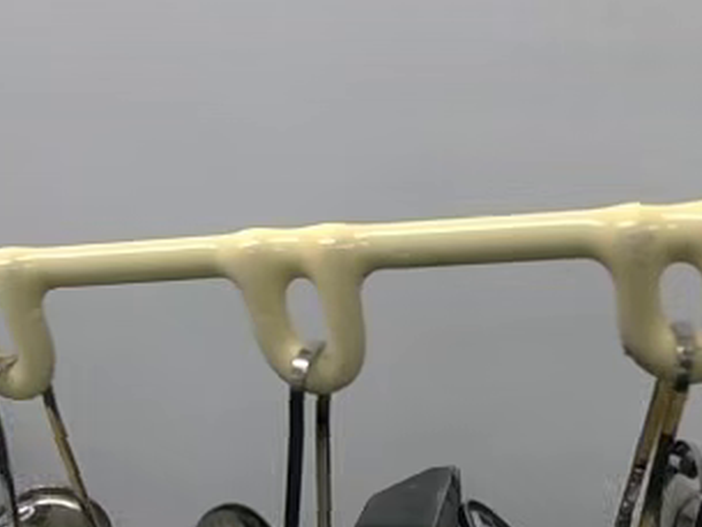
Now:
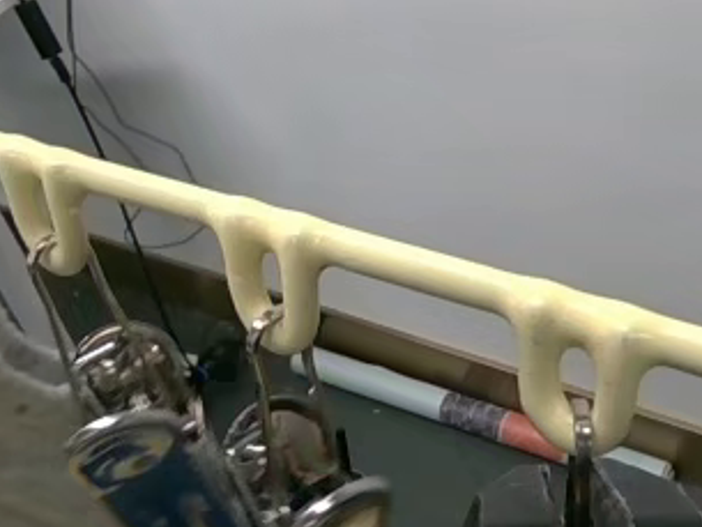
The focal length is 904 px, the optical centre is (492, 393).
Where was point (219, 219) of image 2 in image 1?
moved
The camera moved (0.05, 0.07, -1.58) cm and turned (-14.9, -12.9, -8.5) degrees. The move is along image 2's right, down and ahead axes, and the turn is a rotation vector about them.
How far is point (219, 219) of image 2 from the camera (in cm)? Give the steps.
Match in image 1: it moved, so can't triangulate
Depth by eye ≈ 14.0 cm
